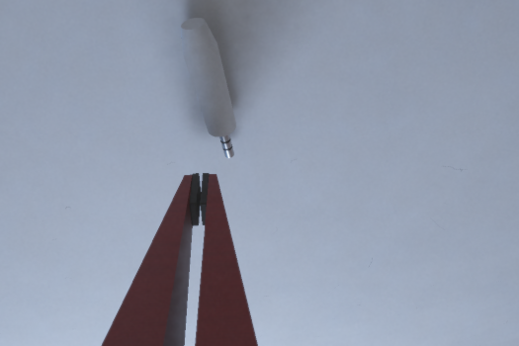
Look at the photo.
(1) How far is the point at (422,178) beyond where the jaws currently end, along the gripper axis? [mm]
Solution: 20 millimetres.
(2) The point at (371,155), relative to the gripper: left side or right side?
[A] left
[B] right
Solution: B
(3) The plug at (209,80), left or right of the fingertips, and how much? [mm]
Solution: Right by 5 millimetres.
